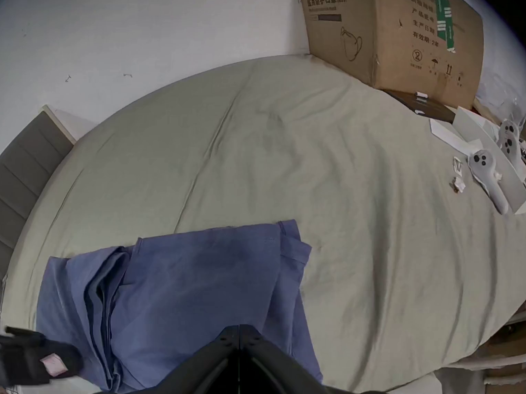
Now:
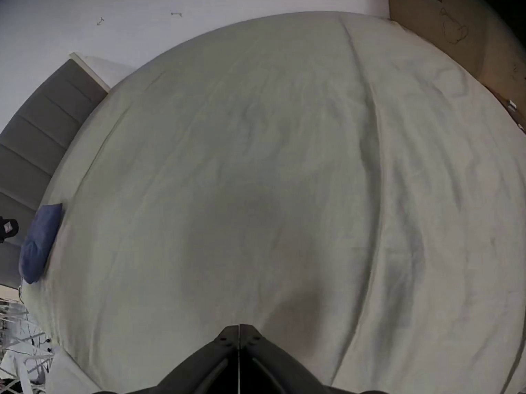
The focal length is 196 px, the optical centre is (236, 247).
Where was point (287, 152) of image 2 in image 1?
[147, 203]
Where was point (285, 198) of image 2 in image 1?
[139, 230]
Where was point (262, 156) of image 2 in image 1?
[136, 208]
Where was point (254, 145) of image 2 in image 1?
[134, 201]
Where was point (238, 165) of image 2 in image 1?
[125, 214]
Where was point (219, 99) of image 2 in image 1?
[129, 168]
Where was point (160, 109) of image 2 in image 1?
[99, 174]
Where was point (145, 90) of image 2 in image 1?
[95, 153]
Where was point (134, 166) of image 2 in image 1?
[80, 216]
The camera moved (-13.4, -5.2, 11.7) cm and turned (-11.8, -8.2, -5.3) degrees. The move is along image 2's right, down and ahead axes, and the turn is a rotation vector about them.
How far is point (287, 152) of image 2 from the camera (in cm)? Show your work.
In image 1: (147, 203)
Lens distortion: too large to triangulate
Depth ≈ 15.6 cm
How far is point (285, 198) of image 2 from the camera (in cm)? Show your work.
In image 1: (139, 230)
Lens distortion: too large to triangulate
Depth ≈ 14.5 cm
